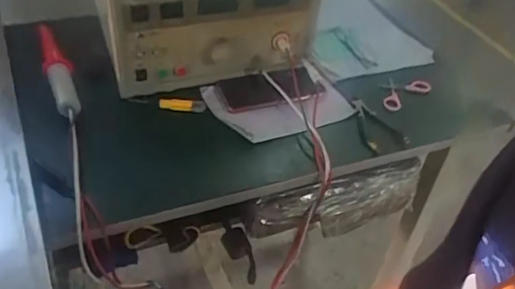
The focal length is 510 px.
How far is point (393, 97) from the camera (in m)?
0.833
